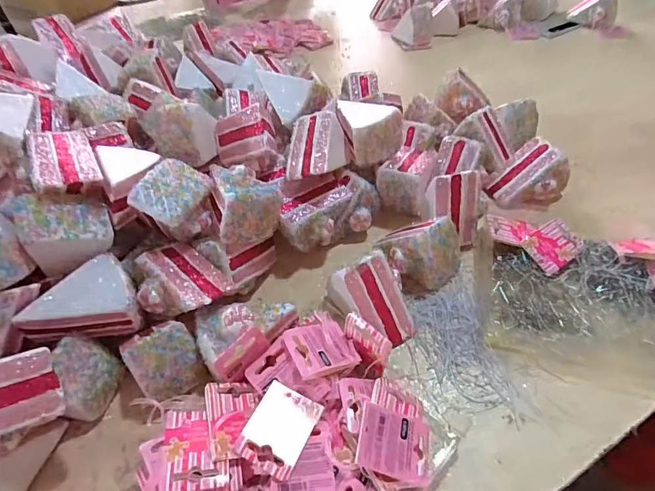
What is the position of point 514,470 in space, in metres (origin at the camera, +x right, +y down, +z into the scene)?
(0.143, 0.172, 0.308)

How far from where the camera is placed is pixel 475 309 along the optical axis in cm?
39.9

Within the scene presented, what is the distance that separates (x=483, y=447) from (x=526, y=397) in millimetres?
62

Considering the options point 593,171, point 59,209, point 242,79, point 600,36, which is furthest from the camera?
point 600,36

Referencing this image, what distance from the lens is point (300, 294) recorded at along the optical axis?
0.422 m

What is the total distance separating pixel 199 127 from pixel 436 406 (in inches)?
14.21

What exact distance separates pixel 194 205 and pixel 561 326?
0.361 metres

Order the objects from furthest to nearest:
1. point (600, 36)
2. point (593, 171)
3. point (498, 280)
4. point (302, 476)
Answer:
1. point (600, 36)
2. point (593, 171)
3. point (498, 280)
4. point (302, 476)

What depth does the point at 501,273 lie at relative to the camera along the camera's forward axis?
42.2cm

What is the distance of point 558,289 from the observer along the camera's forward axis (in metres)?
0.411

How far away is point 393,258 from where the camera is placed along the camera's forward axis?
0.417m

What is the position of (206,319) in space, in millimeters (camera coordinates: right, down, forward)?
(-103, 64, 345)

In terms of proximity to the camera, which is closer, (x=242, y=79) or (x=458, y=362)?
(x=458, y=362)

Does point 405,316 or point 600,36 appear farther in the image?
point 600,36

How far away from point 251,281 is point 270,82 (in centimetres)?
25.6

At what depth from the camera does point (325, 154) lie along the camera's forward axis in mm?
414

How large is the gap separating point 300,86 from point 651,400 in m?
0.471

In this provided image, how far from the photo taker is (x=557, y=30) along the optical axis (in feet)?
2.752

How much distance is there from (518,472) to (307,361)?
180 mm

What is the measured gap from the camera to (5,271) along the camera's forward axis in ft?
1.030

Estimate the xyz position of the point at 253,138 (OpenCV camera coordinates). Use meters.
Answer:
(-0.075, -0.108, 0.408)

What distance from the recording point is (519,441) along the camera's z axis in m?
0.322

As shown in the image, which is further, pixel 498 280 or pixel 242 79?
pixel 242 79
